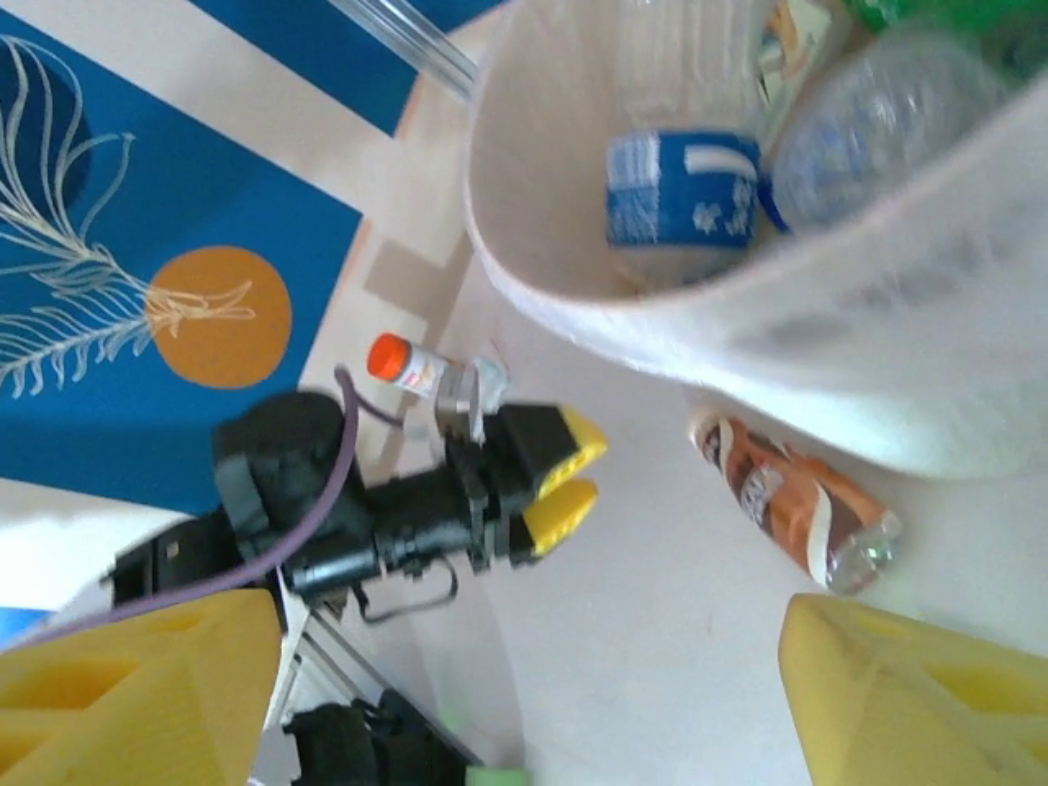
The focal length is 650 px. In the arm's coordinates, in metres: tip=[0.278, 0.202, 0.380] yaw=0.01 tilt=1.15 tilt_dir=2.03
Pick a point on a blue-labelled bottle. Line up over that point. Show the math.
Blue-labelled bottle: pixel (690, 189)
Going straight down, the gripper lands at: (1022, 709)
Offset right in the image ≈ -0.013 m
Offset up in the image ≈ 0.175 m
Image right, in the arm's axes = (cos(yaw), sin(yaw)) = (cos(0.01), sin(0.01)) = (1.000, 0.010)
Image up, in the arm's axes = (-sin(yaw), cos(yaw)) = (-0.010, 1.000)
Move = offset right × image right + offset up × image up = -0.013 × (1.000, 0.010) + 0.175 × (-0.010, 1.000) = (-0.015, 0.175) m
Goal = tip + move = (0.278, 0.202) + (-0.015, 0.175) = (0.263, 0.377) m
Distance to move = √((-0.015)² + 0.175²) = 0.176 m
Lined up already (within 0.02 m)? 0.176 ≥ 0.02, so no
